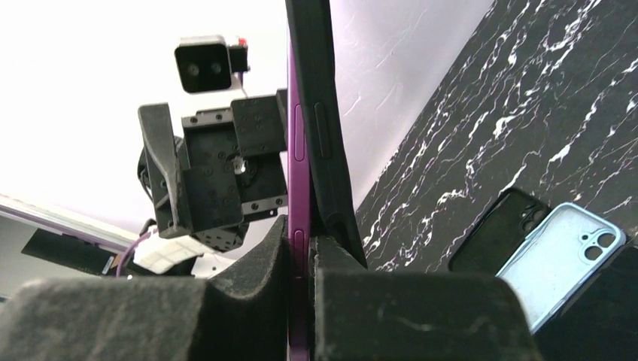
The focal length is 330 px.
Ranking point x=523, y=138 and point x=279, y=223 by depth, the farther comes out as point x=523, y=138.
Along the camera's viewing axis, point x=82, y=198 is 29.6 inches out.
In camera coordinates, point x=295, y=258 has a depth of 4.3 inches.
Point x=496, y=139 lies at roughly 20.4 inches from the camera.
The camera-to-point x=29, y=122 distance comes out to 26.5 inches.
